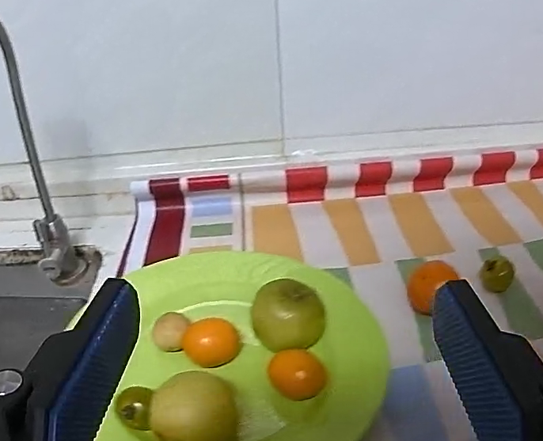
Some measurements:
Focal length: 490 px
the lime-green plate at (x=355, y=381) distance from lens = 28.8 cm.
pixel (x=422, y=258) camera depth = 40.6 cm.
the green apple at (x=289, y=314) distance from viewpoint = 30.2 cm.
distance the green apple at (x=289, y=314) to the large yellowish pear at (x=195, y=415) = 9.1 cm.
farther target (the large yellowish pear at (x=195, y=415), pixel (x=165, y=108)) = Pixel (x=165, y=108).
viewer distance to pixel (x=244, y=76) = 44.6 cm.
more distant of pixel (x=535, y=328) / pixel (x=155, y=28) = Pixel (x=155, y=28).
